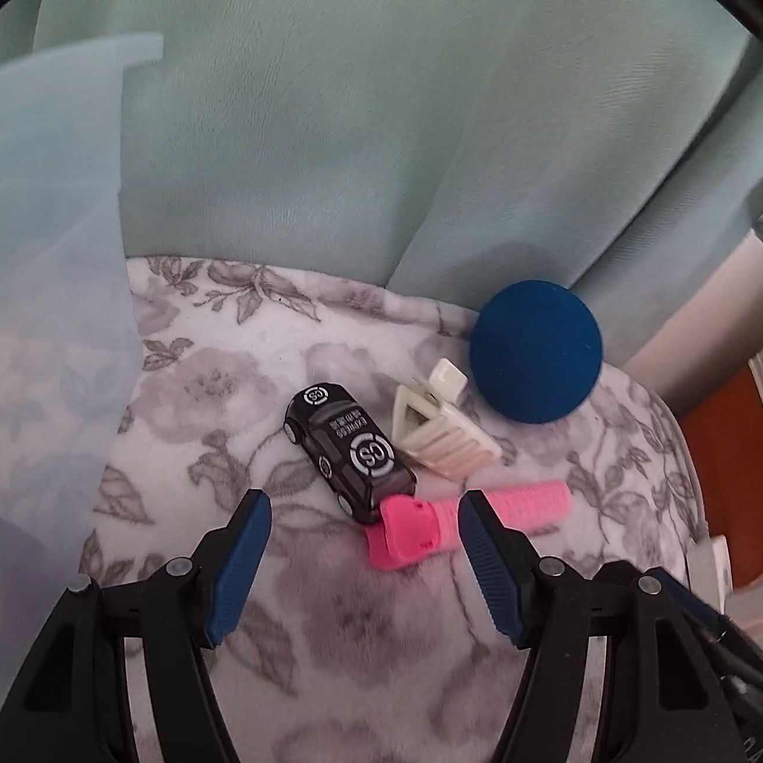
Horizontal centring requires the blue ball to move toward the left.
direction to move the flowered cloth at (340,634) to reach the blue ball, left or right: right
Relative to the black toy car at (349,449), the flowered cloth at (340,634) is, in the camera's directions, 0.3 centimetres left, 7.4 centimetres down and 2.3 centimetres back.
